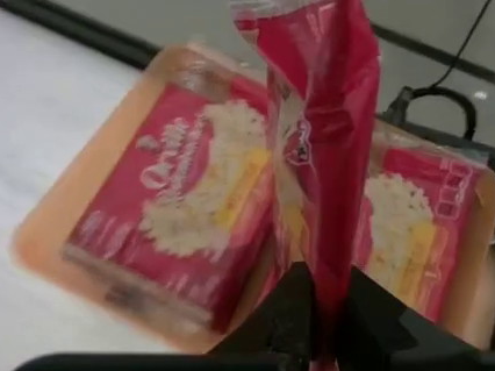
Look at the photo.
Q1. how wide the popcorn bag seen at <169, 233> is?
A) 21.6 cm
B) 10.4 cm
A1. B

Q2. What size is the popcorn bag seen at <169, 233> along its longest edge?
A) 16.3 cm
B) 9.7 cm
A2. A

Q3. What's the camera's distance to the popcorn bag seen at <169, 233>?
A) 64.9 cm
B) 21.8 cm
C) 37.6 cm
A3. B

